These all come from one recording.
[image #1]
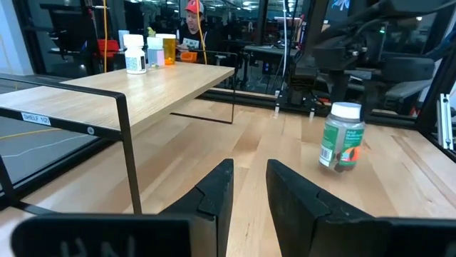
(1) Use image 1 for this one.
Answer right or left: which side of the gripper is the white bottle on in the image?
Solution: Left
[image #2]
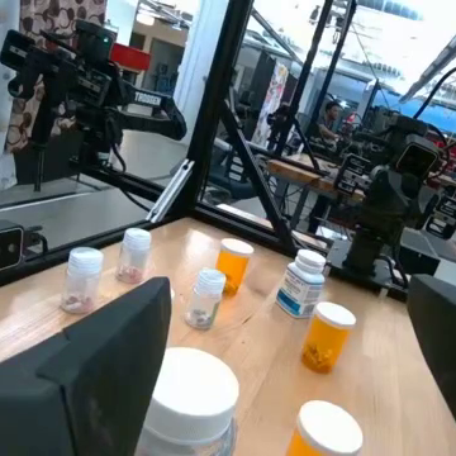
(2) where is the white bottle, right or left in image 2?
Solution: Right
